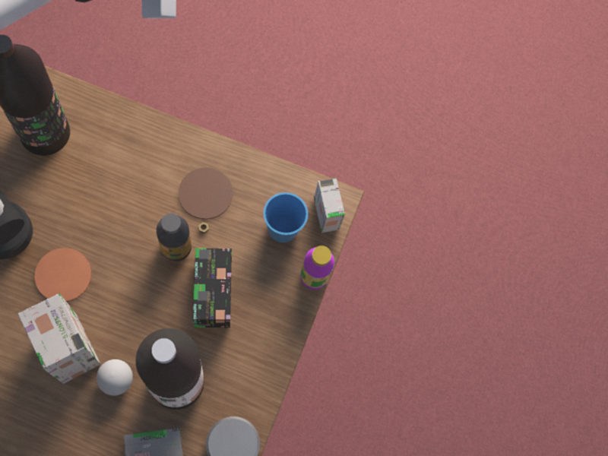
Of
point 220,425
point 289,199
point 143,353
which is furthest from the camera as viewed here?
point 289,199

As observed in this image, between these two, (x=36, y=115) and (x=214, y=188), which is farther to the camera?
(x=214, y=188)

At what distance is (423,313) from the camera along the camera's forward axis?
7.724 ft

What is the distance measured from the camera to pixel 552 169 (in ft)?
8.255

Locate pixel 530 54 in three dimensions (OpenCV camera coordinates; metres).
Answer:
(0.681, -0.523, 2.626)

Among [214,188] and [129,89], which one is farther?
[129,89]

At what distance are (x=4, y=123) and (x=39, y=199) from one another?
0.158 m

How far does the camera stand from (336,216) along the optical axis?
1453 mm

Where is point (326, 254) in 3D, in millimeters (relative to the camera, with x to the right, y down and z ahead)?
(35, 43, 1377)

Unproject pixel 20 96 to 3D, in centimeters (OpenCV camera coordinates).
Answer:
(-42.6, -19.8, 131.1)

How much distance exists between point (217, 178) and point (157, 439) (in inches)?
18.06

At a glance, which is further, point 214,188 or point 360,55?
point 360,55

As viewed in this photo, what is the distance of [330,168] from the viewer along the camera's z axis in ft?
8.075

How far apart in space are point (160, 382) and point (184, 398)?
0.134 metres

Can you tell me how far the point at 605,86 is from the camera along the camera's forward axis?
8.575 feet

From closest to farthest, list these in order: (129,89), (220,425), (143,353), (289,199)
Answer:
(143,353) → (220,425) → (289,199) → (129,89)

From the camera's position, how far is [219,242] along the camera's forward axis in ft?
4.939

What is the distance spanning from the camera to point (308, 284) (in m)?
1.470

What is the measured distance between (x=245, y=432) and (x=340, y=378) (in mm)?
927

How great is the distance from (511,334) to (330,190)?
1.091 m

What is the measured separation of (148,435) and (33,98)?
21.72 inches

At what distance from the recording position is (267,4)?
8.550 ft

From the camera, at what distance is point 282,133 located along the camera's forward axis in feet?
8.143
